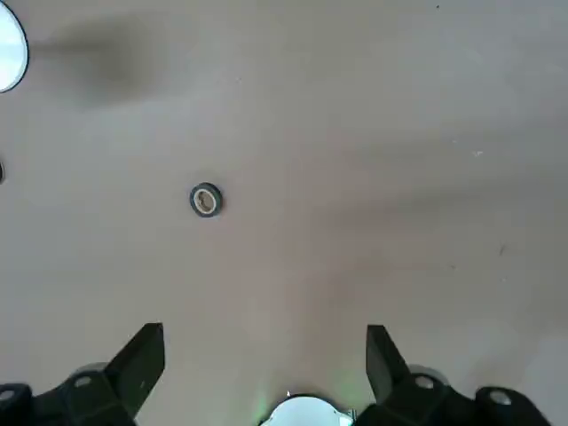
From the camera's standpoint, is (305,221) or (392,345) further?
(305,221)

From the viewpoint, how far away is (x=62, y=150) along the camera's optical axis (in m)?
0.553

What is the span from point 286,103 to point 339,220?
0.674ft

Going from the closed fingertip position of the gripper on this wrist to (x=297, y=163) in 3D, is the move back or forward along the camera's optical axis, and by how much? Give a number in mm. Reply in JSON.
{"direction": "forward", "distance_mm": 392}

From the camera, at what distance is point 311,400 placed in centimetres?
66.0

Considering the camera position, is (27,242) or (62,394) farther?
(27,242)

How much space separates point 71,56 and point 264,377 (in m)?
0.639

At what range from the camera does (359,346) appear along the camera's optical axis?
2.103 feet

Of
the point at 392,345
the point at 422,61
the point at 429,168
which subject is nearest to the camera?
the point at 392,345

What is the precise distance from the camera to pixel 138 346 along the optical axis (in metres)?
0.118

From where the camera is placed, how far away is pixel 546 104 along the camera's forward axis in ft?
1.687

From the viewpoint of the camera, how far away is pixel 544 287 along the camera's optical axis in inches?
23.51

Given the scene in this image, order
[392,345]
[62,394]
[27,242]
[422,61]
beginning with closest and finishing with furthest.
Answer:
1. [62,394]
2. [392,345]
3. [422,61]
4. [27,242]

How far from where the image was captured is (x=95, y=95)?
0.527m

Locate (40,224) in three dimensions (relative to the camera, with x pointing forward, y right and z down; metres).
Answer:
(0.590, -0.424, 0.011)

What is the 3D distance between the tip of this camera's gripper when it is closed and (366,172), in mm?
435

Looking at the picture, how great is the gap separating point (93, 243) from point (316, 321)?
0.418 meters

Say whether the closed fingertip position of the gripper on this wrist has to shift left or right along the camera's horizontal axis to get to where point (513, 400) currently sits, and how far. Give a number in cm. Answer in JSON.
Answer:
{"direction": "right", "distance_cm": 6.6}

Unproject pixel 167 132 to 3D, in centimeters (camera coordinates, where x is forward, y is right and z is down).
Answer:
(54.0, -18.6, -13.4)

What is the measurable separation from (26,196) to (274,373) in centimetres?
54.3

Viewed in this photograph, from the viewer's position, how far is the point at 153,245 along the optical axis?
594mm

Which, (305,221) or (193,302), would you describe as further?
(193,302)

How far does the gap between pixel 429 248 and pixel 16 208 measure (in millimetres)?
709

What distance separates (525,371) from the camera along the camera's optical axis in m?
0.645

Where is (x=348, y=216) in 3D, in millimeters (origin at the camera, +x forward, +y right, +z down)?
(571, 104, -3)

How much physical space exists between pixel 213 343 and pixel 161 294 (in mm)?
135

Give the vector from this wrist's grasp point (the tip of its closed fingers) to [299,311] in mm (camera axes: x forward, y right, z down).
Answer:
(467, 33, 120)
